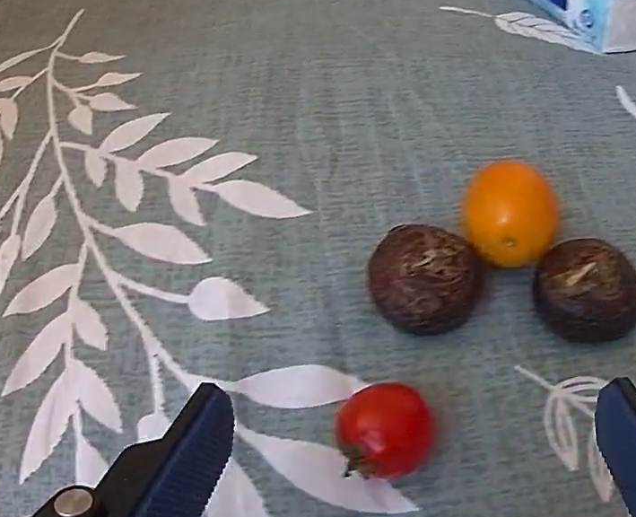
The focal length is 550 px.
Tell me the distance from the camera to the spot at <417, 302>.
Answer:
~17.0cm
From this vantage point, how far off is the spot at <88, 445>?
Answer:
~15.7cm
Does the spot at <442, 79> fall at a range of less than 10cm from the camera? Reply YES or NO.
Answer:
NO
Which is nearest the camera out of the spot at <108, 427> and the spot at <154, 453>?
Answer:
the spot at <154, 453>
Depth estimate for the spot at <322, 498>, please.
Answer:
~14.6cm
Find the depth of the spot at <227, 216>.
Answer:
~21.9cm
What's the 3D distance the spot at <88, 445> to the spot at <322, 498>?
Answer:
~7.5cm
